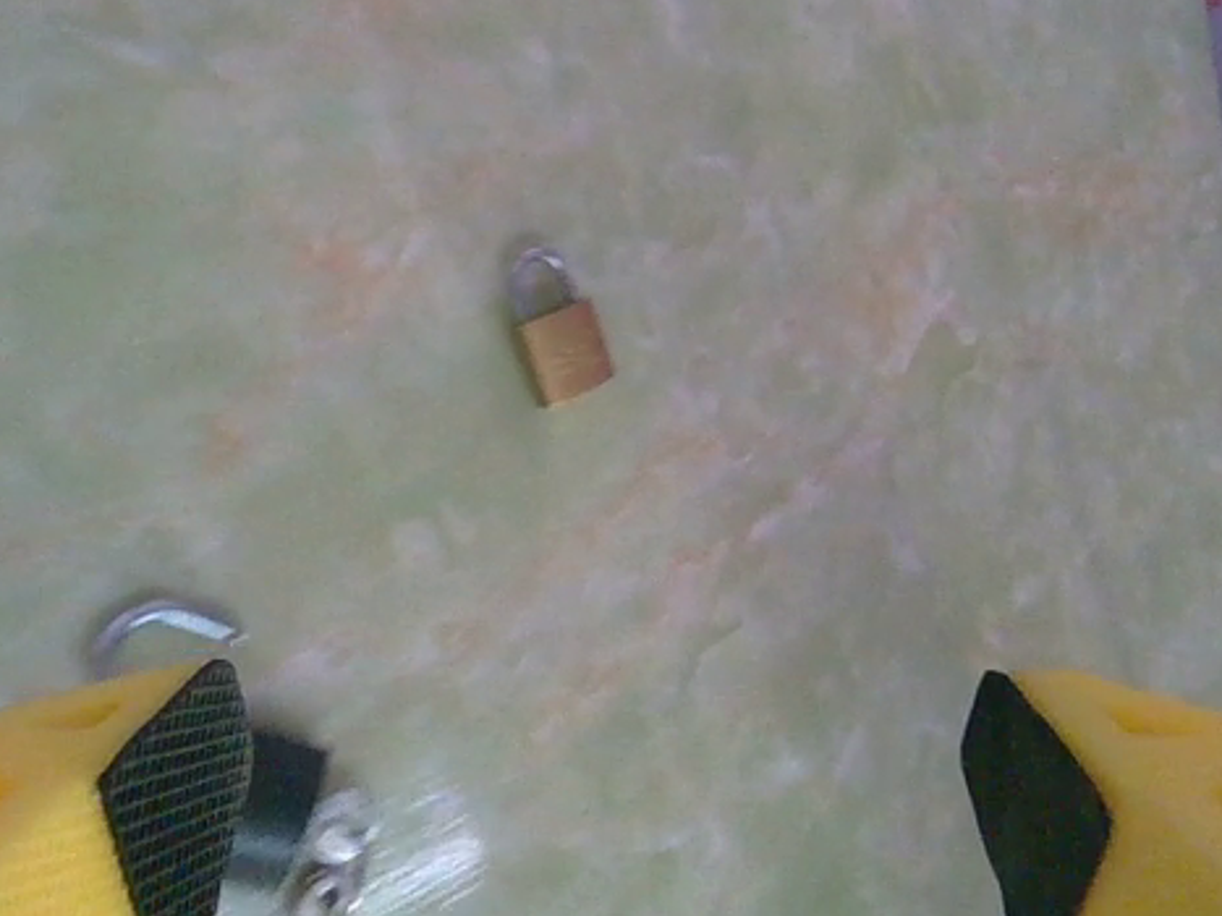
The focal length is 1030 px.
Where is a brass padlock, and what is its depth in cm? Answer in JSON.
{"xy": [561, 336], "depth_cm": 28.4}
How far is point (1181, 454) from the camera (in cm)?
51.0
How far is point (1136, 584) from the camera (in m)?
0.476
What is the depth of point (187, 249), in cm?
23.6
